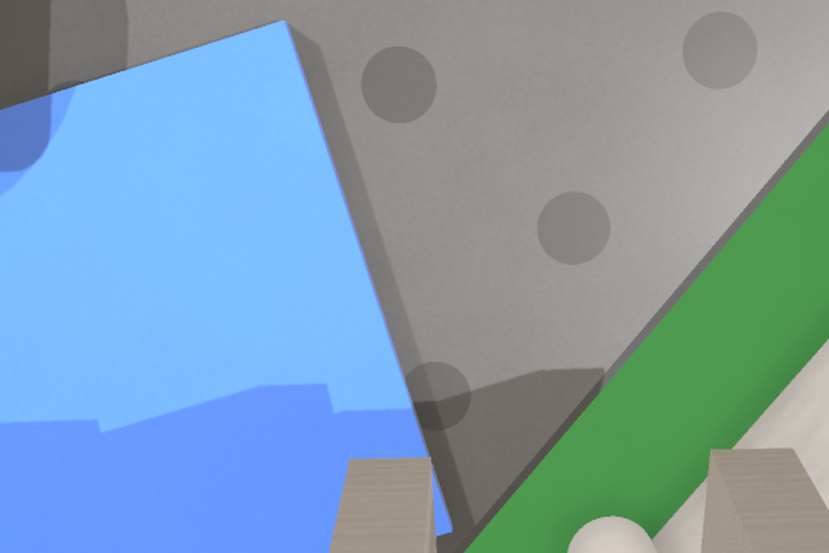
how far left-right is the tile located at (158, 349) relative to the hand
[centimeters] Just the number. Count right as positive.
-6.0

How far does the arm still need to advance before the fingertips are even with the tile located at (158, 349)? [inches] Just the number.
1.0

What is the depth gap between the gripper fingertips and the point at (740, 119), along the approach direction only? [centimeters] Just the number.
3.9

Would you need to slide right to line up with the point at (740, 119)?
yes

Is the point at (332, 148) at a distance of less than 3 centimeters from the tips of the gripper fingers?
no

